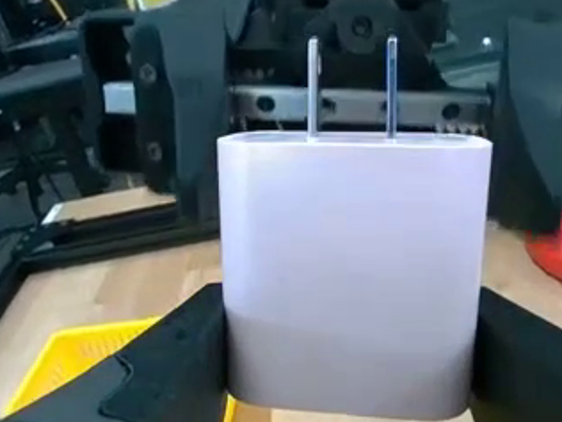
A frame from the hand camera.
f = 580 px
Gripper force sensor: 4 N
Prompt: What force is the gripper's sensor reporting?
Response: 4 N

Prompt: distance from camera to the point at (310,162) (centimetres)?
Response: 8.7

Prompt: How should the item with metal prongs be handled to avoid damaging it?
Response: Grip its sides, not the prongs

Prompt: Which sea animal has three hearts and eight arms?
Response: An octopus has three hearts and eight arms.

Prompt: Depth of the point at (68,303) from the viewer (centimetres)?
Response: 58.3

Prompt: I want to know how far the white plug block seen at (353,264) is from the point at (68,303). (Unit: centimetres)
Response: 54.9

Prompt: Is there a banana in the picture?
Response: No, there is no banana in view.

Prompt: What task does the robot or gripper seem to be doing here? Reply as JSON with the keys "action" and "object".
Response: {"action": "gripping", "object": "white power adapter"}

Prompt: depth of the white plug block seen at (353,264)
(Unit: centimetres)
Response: 8.8

